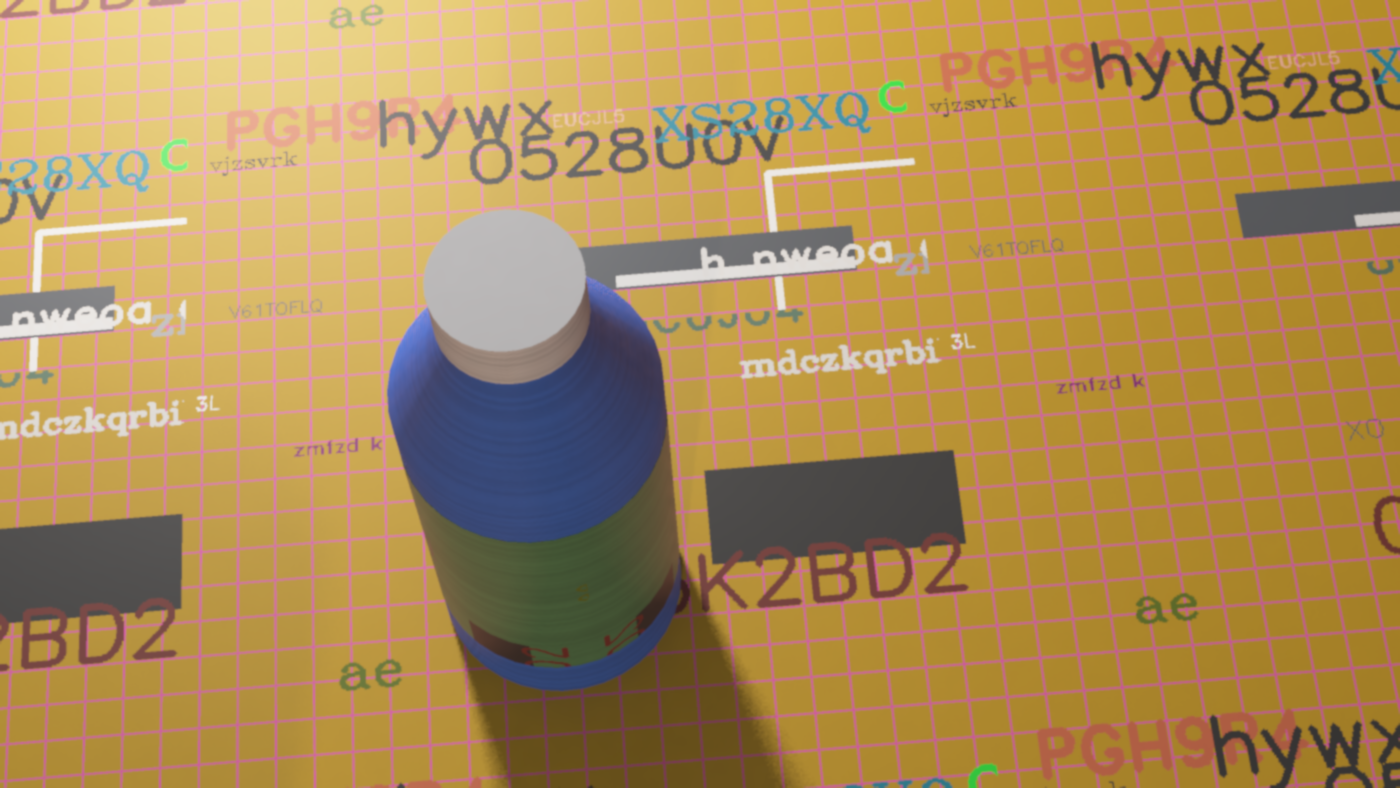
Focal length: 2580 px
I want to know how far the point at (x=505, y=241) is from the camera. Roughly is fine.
48 cm
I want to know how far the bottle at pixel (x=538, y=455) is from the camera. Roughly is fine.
49 cm
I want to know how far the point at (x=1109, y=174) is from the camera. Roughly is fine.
65 cm
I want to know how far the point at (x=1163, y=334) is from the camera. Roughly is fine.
63 cm
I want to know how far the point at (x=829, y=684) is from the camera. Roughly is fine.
59 cm
